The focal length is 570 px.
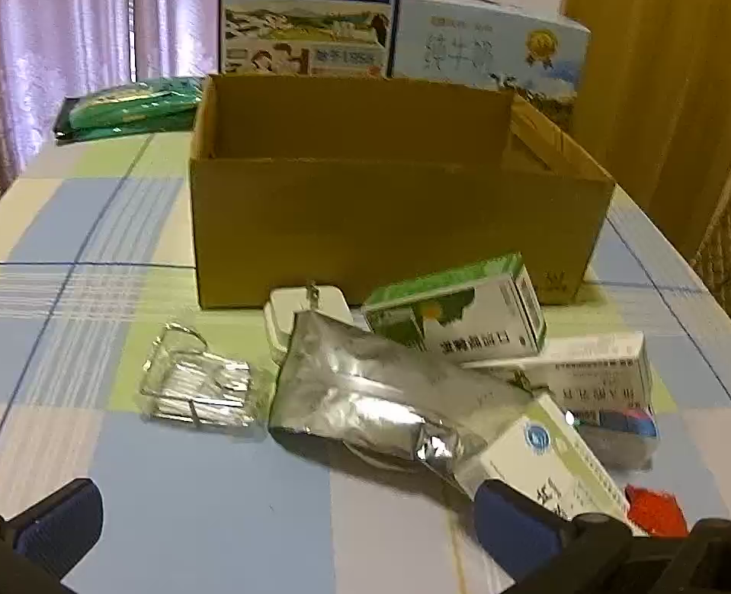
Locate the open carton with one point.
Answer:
(393, 225)

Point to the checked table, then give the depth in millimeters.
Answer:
(180, 530), 281 millimeters

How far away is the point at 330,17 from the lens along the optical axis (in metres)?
0.655

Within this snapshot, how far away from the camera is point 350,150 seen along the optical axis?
1.958 feet

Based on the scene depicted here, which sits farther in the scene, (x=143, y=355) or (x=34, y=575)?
(x=143, y=355)

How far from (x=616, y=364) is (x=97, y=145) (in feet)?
2.133

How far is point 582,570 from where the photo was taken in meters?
0.076

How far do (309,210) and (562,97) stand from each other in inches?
20.80

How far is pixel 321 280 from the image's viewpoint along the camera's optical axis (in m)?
0.439

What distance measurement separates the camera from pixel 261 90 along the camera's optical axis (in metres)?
0.535

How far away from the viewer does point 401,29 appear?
675mm

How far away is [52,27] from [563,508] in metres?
1.733

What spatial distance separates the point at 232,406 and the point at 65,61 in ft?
5.084

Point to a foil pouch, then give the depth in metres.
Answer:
(370, 404), 0.320 metres

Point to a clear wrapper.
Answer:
[200,385]

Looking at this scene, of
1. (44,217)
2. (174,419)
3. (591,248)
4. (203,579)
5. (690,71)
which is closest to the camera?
(203,579)

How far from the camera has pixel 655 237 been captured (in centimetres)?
65.6

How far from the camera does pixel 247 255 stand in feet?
1.354

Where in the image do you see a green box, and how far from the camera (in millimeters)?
(458,316), 360 millimeters

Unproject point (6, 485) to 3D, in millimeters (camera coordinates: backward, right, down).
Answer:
(-278, -214, 111)

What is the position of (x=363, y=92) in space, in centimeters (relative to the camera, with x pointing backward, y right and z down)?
(-55.9, 0.3, -21.0)

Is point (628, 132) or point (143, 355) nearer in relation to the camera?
point (143, 355)
